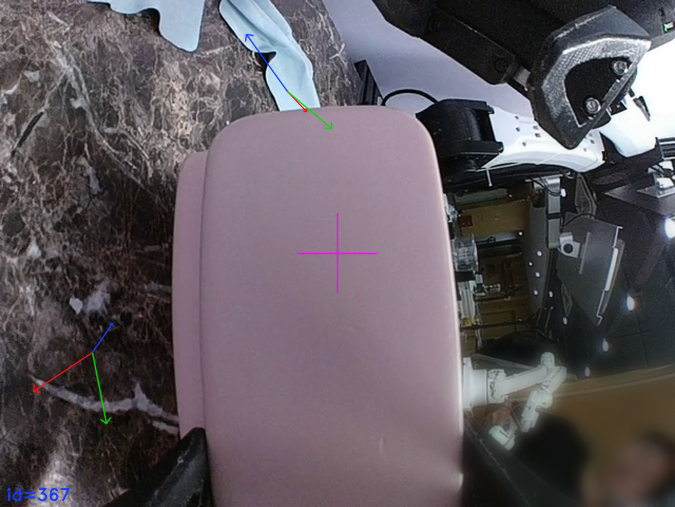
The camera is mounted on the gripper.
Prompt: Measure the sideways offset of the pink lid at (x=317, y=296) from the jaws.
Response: Left: 0.005 m

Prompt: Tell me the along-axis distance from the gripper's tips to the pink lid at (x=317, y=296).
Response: 0.015 m

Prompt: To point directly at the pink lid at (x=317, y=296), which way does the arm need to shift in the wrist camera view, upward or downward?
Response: Up

